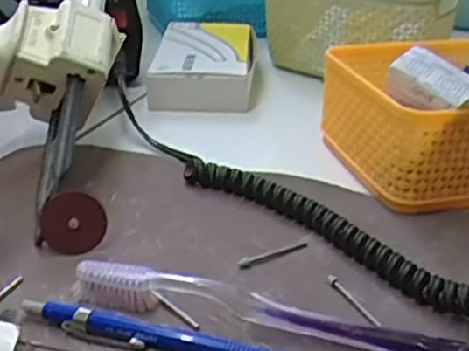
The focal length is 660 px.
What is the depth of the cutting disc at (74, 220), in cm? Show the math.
Edge pixels: (40, 223), (107, 223)
Real span ≈ 3.4 cm
Span in the image = 107 - 40 = 67 px
Depth = focal length · real span / span in the image = 660 · 3.4 / 67 = 33.5 cm
